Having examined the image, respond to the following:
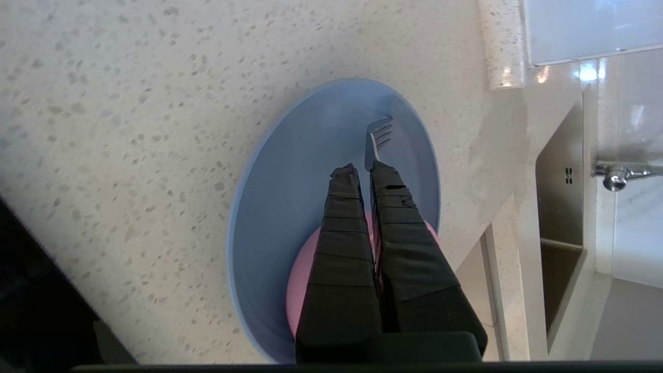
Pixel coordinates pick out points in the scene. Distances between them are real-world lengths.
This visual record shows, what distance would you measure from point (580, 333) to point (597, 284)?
20.1 cm

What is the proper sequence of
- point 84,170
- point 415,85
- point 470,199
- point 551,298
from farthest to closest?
point 551,298
point 470,199
point 415,85
point 84,170

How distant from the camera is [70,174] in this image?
0.458 ft

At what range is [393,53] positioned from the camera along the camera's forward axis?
0.268 meters

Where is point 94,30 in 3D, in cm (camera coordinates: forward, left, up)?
(13.9, 9.8, 6.7)

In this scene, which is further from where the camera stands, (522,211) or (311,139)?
(522,211)

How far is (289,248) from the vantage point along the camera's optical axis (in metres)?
0.208

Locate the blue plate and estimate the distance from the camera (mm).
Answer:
[290, 171], 200 mm

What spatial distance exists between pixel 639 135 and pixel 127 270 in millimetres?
1071

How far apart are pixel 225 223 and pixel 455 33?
0.286 m

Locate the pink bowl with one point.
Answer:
(305, 270)

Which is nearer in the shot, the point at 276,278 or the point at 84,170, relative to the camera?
the point at 84,170

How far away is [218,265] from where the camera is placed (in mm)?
189

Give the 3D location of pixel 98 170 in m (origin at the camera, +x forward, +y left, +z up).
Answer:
(0.146, 0.101, 0.009)

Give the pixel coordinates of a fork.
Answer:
(378,140)

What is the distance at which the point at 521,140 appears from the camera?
48.6 centimetres

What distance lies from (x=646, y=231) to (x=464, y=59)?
912mm

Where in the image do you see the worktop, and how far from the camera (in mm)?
(130, 103), 151 mm

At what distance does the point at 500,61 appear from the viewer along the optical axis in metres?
0.368

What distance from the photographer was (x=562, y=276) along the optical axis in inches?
35.74

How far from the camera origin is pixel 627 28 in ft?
0.965
